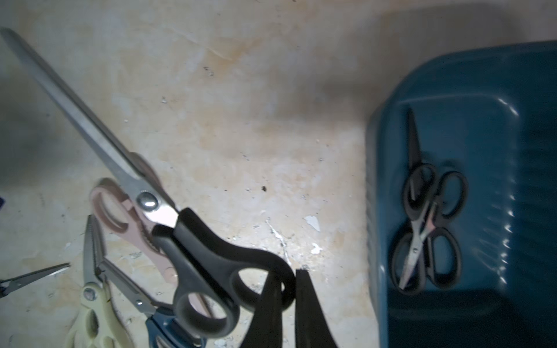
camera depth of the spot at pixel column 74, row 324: 24.2cm
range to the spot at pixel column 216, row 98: 19.3cm
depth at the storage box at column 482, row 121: 18.0cm
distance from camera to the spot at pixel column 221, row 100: 19.3cm
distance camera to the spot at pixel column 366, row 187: 19.7cm
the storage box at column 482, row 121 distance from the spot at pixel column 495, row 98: 2.1cm
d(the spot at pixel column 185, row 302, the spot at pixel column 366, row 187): 17.1cm
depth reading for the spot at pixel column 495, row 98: 17.6cm
